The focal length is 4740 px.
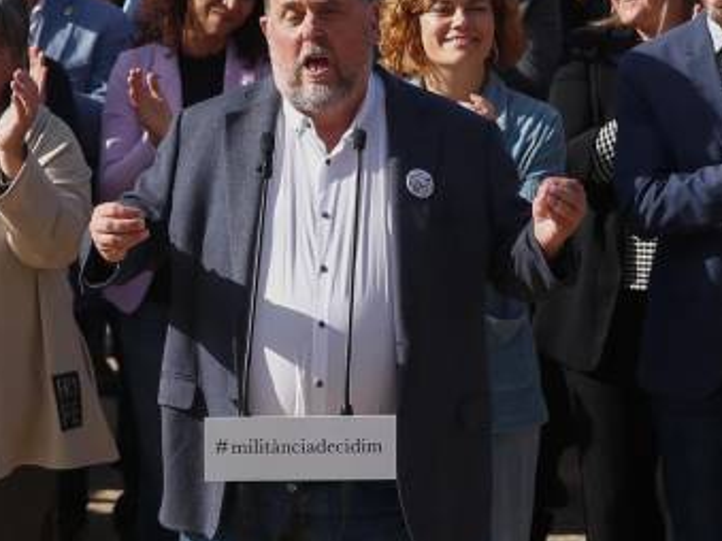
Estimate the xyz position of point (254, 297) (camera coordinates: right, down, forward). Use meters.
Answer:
(-0.23, 0.06, 10.34)

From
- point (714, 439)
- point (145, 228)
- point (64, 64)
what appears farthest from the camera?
point (64, 64)

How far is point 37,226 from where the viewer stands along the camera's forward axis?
1173 cm

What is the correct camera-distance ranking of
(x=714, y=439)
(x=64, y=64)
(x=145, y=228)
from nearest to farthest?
(x=145, y=228)
(x=714, y=439)
(x=64, y=64)

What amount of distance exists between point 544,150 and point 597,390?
1.34 meters

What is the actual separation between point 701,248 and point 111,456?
164 cm

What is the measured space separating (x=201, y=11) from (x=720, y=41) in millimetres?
1870

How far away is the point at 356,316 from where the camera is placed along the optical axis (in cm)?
1028

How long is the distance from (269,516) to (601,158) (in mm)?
2955

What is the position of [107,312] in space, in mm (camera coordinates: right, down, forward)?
(-816, 134, 15246)

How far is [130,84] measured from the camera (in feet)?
42.1

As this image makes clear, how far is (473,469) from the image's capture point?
10.5 metres

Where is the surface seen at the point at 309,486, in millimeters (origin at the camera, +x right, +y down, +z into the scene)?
(-111, 470, 10300)

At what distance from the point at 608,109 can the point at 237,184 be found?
10.6 feet

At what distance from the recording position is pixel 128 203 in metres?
10.6

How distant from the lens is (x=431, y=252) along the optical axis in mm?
10353

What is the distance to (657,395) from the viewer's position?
12.5m

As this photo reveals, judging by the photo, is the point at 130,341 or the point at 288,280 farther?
the point at 130,341

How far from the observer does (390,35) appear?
12.6 m

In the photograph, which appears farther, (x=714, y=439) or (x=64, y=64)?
(x=64, y=64)

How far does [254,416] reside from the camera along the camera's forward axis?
10165mm

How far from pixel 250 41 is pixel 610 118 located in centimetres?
116

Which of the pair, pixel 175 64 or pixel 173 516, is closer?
pixel 173 516
